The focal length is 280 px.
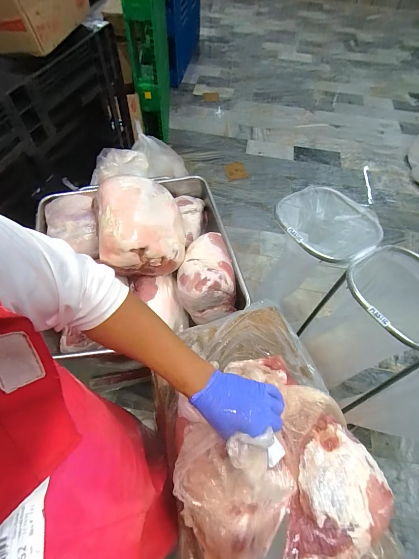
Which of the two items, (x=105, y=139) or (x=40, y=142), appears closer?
(x=40, y=142)

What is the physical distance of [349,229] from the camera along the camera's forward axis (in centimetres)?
85.5

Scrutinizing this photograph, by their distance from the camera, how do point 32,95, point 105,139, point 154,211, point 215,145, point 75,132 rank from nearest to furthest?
point 154,211
point 32,95
point 75,132
point 105,139
point 215,145

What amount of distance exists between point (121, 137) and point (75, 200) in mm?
680

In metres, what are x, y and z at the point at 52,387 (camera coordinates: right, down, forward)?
(-0.106, 0.073, 0.192)

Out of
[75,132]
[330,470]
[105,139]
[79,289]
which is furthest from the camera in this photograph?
[105,139]

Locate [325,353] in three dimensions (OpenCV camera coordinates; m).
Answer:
(0.420, 0.268, 1.023)

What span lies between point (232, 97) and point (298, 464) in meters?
2.789

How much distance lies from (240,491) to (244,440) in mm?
92

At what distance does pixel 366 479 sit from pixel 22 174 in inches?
60.16

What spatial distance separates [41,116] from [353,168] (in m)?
1.966

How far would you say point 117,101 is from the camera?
4.977 feet

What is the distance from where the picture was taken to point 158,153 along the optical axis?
158.5 centimetres

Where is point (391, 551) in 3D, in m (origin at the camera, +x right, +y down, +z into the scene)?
(0.330, 0.493, 0.513)

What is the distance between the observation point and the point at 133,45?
1874 millimetres

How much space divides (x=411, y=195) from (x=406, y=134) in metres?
0.529

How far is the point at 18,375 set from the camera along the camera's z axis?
0.177 metres

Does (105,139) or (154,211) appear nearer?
(154,211)

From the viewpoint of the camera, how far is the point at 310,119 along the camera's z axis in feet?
7.431

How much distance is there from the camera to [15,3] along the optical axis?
2.887 feet

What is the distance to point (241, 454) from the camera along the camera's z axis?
0.413 m

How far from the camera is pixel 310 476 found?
17.67 inches

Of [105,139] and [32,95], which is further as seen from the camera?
[105,139]
